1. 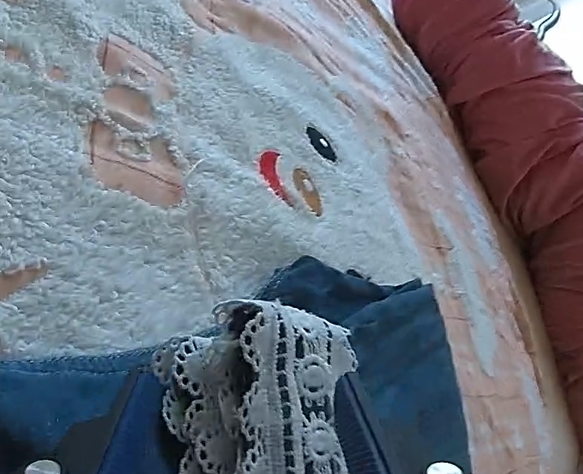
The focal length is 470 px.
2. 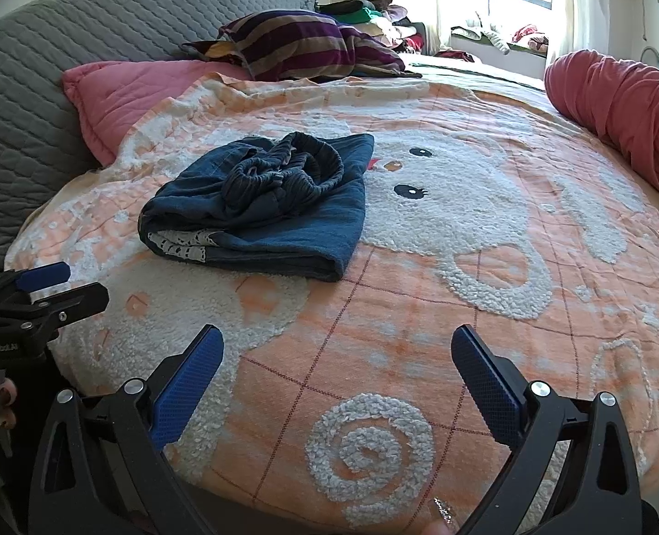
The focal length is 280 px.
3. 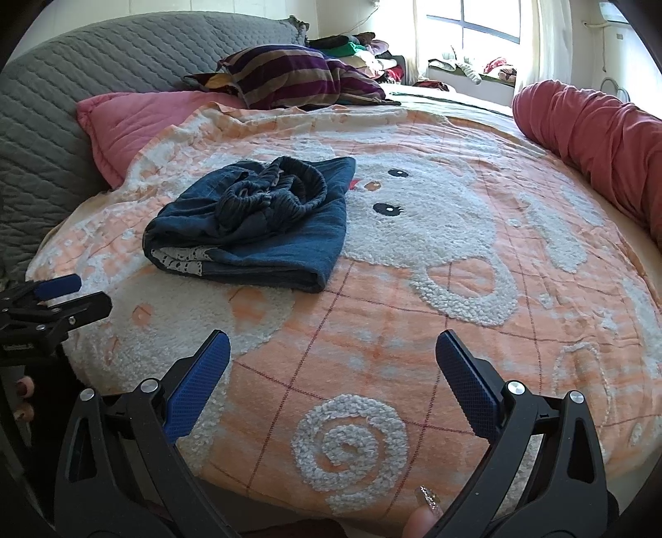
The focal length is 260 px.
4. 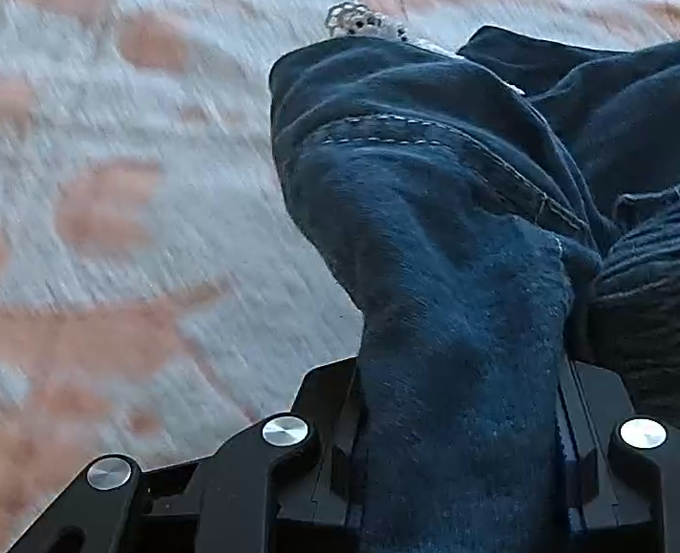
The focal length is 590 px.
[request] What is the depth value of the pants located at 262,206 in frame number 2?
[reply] 21.2 centimeters
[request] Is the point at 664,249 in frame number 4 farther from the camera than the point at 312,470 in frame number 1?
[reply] no
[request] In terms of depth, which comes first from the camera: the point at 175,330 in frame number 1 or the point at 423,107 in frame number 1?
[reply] the point at 175,330 in frame number 1
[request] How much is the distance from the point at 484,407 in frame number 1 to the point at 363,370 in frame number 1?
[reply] 23.1 centimeters
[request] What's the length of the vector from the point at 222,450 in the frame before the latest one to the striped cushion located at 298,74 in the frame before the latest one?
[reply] 84.5 centimeters
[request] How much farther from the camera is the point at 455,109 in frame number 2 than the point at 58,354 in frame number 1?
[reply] 36.6 centimeters
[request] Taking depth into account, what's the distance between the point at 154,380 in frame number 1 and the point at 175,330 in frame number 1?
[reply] 5.2 centimeters
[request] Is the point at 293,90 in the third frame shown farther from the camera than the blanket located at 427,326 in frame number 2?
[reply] yes
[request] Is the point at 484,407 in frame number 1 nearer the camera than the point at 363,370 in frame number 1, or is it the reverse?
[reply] the point at 363,370 in frame number 1
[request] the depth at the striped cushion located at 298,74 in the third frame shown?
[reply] 60.9 centimeters
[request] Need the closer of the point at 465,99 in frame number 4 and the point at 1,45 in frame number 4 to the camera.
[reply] the point at 465,99 in frame number 4
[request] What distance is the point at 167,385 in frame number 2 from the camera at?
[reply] 6.8 centimeters
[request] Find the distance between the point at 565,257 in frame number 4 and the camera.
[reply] 10.5 centimeters
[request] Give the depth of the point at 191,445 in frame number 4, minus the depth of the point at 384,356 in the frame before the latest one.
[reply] 3.3 centimeters
